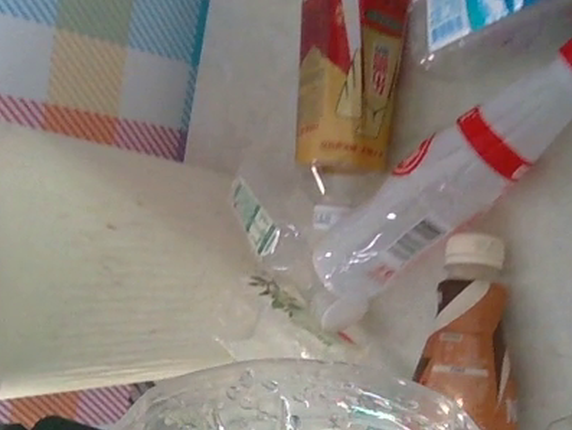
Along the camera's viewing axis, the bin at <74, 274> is 42.3 cm out.
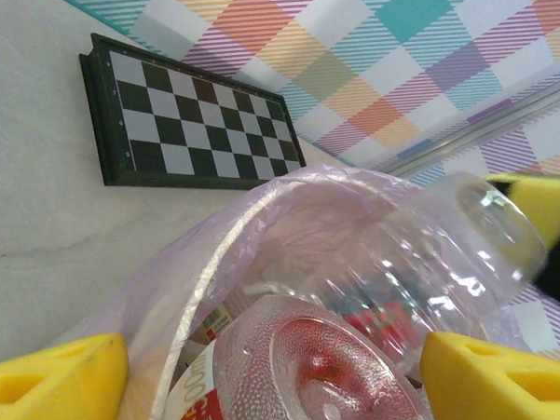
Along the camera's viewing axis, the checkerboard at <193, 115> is 49.8 cm out.
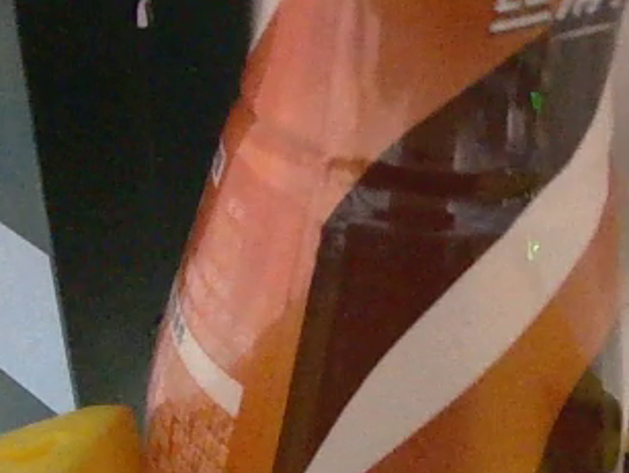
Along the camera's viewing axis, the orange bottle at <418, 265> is 6.9 cm out.
